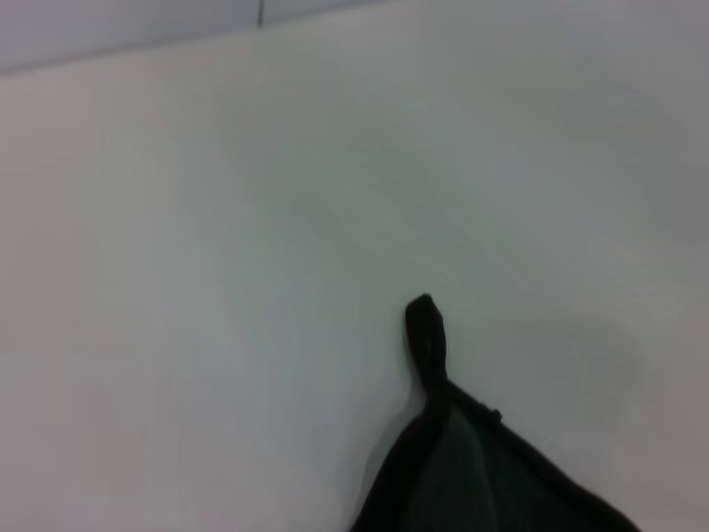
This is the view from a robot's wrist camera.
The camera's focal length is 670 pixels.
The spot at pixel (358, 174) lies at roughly 35.5cm from the camera.
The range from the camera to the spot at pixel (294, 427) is 26.0cm.
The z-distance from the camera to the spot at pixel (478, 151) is 38.7cm.
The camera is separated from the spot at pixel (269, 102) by 37.5cm.
